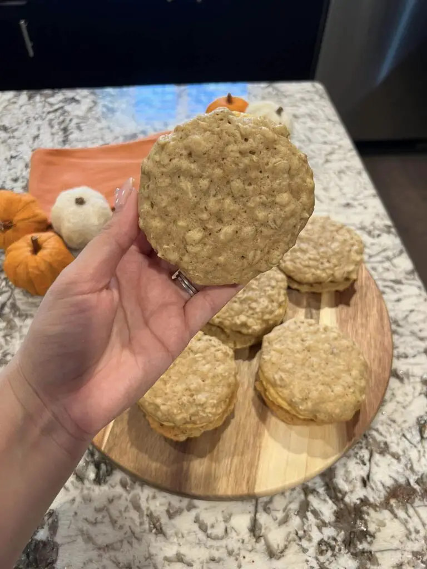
* **measured depth of the small orange pumpkin at column 36, row 261 (mm):** 728
* **camera-to-white velvet pumpkin at column 79, row 215 distance (mm):** 759
* **the orange cloth napkin at column 87, row 169 compared to the round wooden serving board at column 253, row 425, nearer:** round wooden serving board
* **depth reading for the spot at column 385, row 351 (mm):** 669
* **true distance the small orange pumpkin at column 36, row 261 to the orange cloth napkin at column 87, row 169 (mm):** 197
* **camera-to-spot at column 180, row 467 distance (mm):** 598
* **depth margin the spot at column 118, row 159 over the spot at column 189, row 430 (mm):** 294
* **Distance (the round wooden serving board at column 253, row 425, the white velvet pumpkin at column 79, row 215) (mm):** 321
